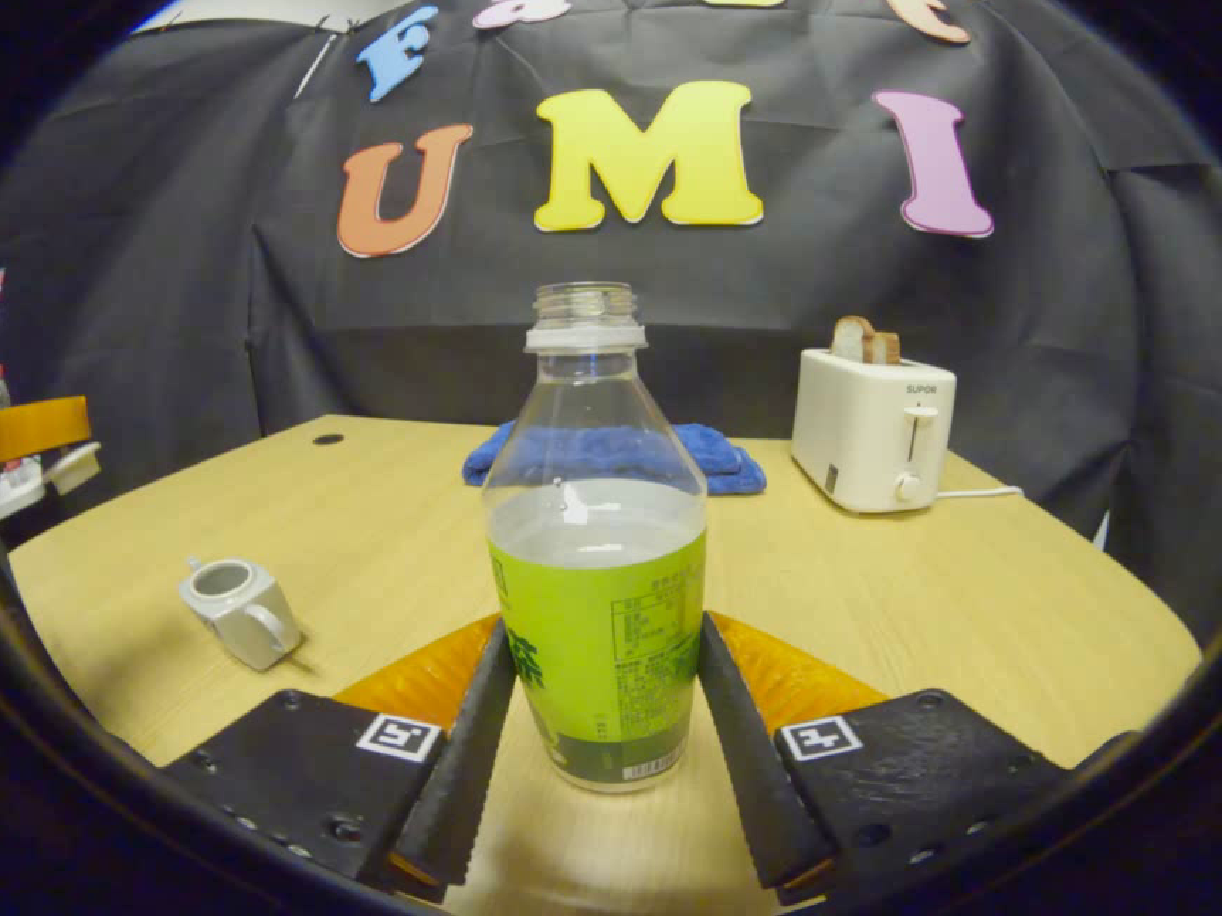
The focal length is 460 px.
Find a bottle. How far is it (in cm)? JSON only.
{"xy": [593, 488], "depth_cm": 10.3}
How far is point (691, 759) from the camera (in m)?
0.153
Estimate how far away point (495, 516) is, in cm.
10.8
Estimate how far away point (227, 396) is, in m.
0.840
